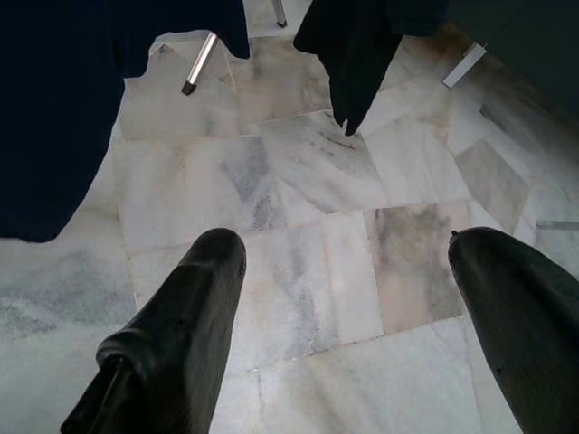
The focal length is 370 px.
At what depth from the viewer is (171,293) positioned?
67 mm

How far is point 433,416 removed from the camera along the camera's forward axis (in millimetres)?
794

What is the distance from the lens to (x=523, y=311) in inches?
2.78

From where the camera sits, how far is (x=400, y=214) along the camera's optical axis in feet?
3.278

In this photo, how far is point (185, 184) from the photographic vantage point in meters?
0.840

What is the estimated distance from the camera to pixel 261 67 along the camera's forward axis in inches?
42.13

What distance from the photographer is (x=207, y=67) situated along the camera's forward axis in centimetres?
100.5

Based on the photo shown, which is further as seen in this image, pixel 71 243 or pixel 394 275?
pixel 394 275

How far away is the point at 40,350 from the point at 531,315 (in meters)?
0.765

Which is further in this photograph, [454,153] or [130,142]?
[454,153]

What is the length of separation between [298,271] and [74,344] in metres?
0.457

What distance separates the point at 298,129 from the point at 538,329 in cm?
97.9

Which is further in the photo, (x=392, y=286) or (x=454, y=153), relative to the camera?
(x=454, y=153)

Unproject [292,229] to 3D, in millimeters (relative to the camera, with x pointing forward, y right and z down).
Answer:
(876, 6, 41)

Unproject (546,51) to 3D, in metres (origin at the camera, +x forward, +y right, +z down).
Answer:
(1.001, 0.708, -0.442)

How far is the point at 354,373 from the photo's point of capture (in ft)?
2.549

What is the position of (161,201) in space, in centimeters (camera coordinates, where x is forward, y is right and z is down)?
(80.6, -28.6, -2.4)

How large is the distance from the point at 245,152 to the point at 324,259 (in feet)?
1.094

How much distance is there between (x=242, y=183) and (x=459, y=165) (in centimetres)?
72.1

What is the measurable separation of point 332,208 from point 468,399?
54.5 cm

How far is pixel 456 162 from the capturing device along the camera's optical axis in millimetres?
1168

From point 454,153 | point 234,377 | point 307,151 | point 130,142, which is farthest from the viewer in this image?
point 454,153

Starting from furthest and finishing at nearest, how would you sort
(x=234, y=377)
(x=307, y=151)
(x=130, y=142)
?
(x=307, y=151) → (x=130, y=142) → (x=234, y=377)
